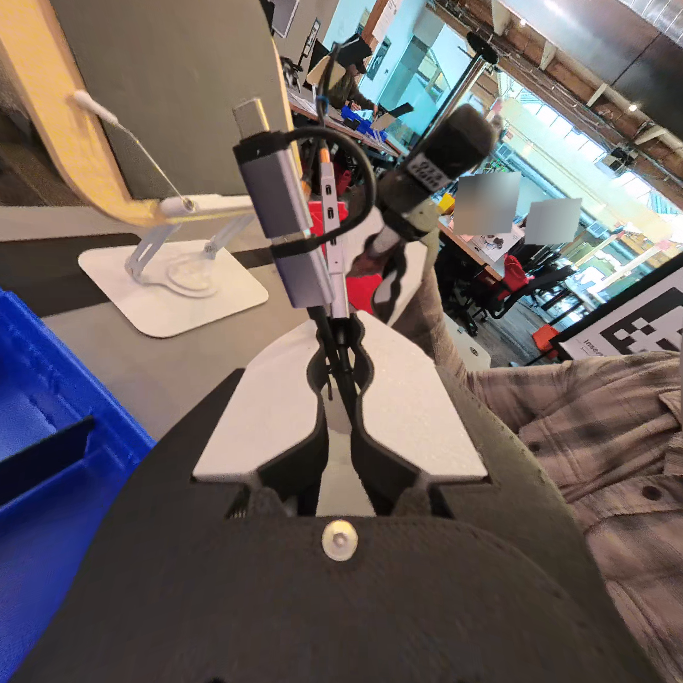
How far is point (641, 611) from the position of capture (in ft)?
0.732

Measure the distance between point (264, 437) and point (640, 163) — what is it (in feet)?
25.008

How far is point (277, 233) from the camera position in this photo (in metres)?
0.091

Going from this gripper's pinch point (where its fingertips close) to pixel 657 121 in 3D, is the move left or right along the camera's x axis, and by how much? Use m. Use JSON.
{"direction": "right", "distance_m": 3.184}

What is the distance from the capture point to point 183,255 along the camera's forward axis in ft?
1.544

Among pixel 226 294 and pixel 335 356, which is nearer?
pixel 335 356

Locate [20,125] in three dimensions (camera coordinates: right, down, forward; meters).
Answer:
(-1.631, -1.101, 1.457)

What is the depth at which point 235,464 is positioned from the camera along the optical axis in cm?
6.5

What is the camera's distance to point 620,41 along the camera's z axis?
283.3cm

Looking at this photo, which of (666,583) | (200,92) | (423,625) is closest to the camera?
(423,625)

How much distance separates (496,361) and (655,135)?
5.066 metres

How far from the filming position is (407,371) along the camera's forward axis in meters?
0.092

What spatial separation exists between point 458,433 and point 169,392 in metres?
0.347

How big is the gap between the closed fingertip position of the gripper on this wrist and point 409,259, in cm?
16.1

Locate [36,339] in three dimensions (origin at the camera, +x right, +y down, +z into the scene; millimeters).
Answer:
(-230, -2, 216)

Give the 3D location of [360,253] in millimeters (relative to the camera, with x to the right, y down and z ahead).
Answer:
(17, -77, 250)

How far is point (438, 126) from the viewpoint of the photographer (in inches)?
9.00

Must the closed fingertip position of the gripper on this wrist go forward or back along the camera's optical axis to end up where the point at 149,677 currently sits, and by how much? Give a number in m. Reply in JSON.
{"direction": "back", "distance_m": 0.106}

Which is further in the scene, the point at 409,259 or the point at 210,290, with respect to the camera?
the point at 210,290

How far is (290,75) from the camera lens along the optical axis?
7.544 feet

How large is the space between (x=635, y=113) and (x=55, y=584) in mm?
7899

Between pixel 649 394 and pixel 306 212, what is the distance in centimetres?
46.9

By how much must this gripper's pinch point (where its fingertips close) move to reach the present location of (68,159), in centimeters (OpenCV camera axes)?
(-19.8, -12.1, 6.5)

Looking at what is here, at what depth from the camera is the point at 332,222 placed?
0.398 feet

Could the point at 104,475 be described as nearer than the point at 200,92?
Yes

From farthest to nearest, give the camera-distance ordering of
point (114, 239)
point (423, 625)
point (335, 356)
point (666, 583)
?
point (114, 239), point (666, 583), point (335, 356), point (423, 625)
